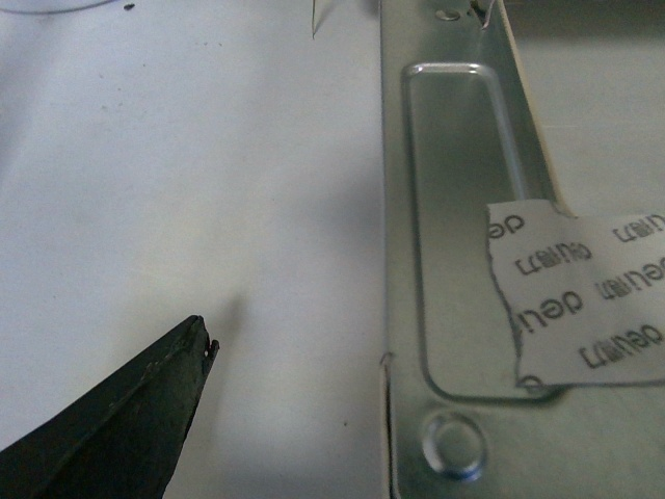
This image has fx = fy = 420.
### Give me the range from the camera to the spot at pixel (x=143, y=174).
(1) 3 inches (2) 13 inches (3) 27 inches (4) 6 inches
(4)

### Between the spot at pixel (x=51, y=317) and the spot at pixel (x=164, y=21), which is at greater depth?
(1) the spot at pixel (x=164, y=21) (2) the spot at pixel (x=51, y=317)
(1)

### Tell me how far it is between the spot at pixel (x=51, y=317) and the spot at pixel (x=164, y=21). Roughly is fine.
6 inches

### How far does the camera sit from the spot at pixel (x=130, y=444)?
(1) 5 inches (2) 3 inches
(2)

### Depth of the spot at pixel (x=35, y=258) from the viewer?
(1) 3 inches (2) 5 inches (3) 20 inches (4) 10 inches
(2)

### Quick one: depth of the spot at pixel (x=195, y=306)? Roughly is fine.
5 inches

